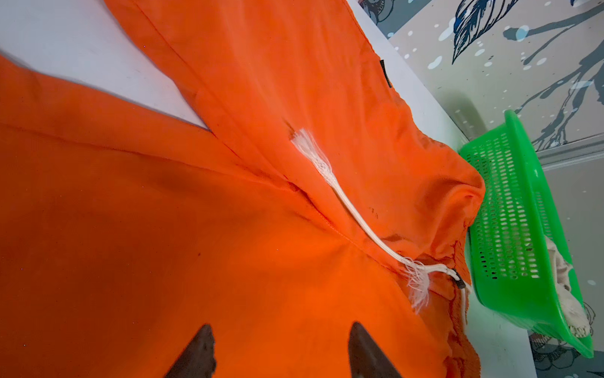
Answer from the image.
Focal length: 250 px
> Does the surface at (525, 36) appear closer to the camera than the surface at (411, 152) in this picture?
no
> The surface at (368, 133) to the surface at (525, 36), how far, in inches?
16.6
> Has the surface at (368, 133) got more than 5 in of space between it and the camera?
yes
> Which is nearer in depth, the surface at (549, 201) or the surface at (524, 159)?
surface at (524, 159)
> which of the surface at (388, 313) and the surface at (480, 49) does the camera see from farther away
surface at (480, 49)
